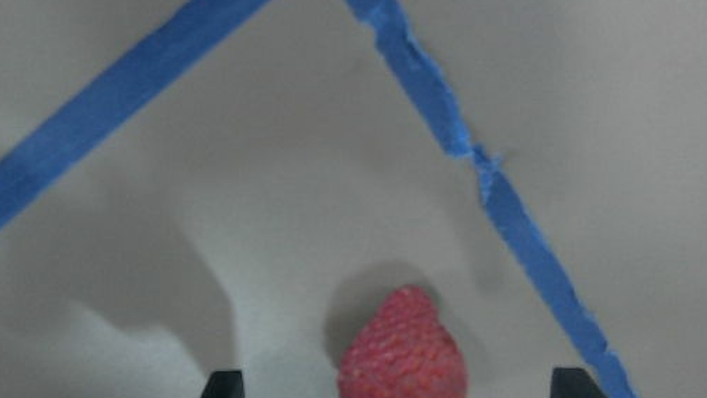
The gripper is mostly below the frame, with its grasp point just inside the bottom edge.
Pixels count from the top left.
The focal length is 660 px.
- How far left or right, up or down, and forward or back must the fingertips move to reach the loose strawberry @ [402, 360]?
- 0.0 cm to the right; 1.3 cm up; 0.8 cm back.
